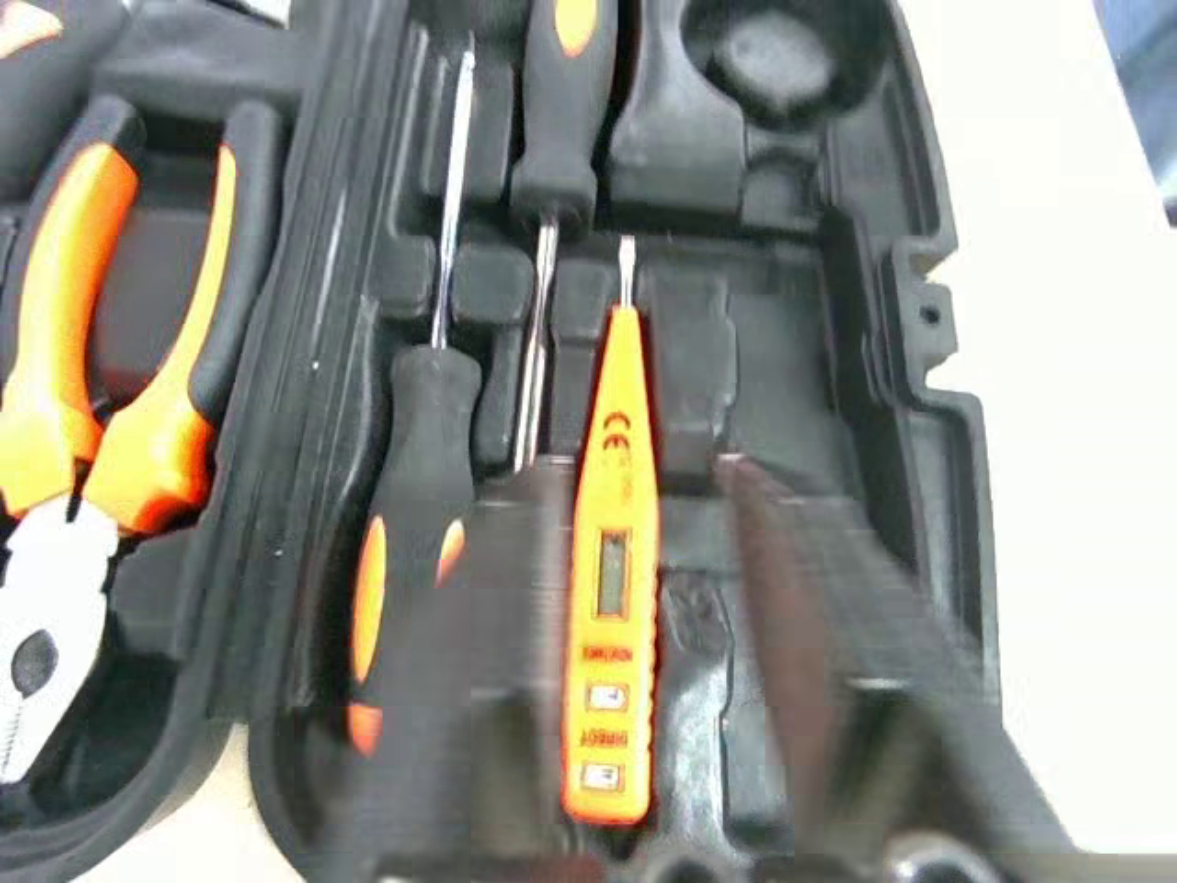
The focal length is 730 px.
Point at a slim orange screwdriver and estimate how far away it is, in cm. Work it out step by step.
Position in the image: (615, 528)
Endpoints: (604, 823), (625, 239)
Size in the image = √((625 - 604)² + (823 - 239)²) = 584 px
Actual size ≈ 12.8 cm
Distance from the camera = focal length × actual size / size in the image = 730 × 12.8 / 584 = 16.0 cm
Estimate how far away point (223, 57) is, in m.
0.175
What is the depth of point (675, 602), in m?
0.146
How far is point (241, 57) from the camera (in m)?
0.176
